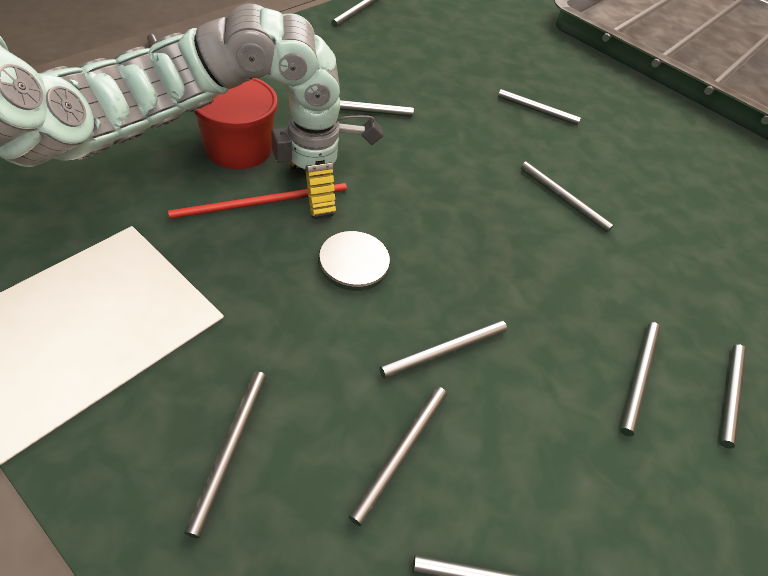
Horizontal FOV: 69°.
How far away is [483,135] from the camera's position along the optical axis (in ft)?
3.29

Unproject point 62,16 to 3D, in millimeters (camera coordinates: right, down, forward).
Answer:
(-1346, -1136, 2340)

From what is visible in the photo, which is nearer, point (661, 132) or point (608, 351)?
point (608, 351)

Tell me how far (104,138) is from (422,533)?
0.54 metres

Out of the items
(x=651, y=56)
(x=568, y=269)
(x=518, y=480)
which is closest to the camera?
(x=518, y=480)

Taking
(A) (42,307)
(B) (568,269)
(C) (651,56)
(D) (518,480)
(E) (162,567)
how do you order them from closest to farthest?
(E) (162,567), (D) (518,480), (A) (42,307), (B) (568,269), (C) (651,56)

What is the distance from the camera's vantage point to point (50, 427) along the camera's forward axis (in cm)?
57.8

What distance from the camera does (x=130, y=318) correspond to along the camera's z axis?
0.67m

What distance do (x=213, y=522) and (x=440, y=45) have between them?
1015 mm

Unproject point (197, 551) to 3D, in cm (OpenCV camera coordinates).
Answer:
(-17.7, 25.0, 53.1)

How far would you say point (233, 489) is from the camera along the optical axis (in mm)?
570

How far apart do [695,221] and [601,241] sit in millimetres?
196

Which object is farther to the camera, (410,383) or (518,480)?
(410,383)

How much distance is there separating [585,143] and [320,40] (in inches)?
22.67

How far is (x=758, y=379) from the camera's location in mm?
749

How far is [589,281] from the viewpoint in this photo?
2.683 feet

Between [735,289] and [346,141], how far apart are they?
2.142 ft

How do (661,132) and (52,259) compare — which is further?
(661,132)

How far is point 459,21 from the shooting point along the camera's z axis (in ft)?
4.12

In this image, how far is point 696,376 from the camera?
73.8cm

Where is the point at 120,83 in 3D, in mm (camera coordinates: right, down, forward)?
(-299, -232, 633)

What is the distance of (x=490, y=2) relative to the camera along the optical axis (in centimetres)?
133.7

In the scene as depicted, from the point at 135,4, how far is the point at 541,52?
2052 millimetres
